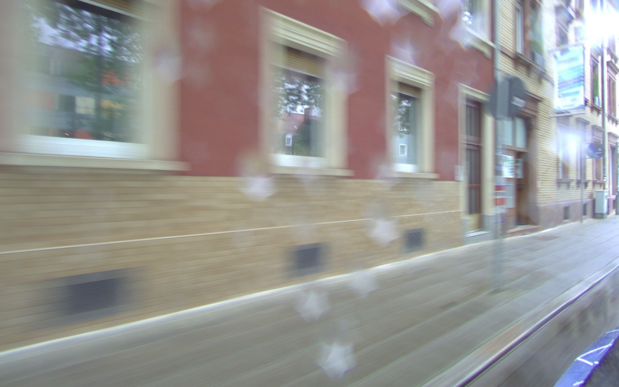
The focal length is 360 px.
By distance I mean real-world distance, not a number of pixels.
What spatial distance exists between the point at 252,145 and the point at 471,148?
639cm

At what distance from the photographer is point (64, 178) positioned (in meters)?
3.17

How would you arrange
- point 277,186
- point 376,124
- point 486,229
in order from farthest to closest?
point 486,229 → point 376,124 → point 277,186

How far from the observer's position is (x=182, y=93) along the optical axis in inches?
152

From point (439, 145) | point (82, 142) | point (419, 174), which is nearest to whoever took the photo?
point (82, 142)

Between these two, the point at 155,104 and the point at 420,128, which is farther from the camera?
the point at 420,128

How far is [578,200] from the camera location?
14.3 m

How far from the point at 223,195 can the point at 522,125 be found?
10202mm

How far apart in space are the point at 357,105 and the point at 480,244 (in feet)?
15.0

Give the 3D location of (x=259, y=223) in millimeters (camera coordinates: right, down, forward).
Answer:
(-634, 356, 4582)

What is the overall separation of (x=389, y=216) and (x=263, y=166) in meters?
2.66

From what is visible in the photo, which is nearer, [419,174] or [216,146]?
[216,146]

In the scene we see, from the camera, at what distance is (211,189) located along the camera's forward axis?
414cm

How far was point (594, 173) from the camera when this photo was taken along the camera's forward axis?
16.5 m

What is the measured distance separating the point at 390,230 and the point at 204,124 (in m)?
3.70

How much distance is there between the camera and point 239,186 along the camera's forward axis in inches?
172

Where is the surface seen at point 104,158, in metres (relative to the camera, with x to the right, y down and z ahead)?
(-2.03, -0.33, 3.51)

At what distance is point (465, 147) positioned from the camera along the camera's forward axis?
868 centimetres

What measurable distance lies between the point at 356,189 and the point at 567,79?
10474 mm

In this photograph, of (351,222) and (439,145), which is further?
(439,145)

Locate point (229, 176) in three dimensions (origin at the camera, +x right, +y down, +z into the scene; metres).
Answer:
(-0.95, -0.19, 4.29)

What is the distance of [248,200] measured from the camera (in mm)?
4459

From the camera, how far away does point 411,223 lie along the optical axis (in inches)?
266
